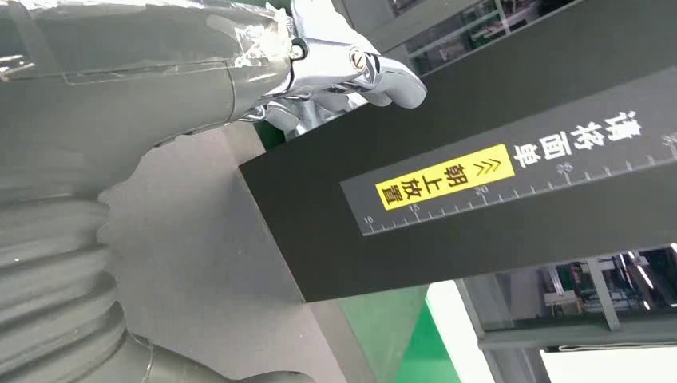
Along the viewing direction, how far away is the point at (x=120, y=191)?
Roughly 204 millimetres.
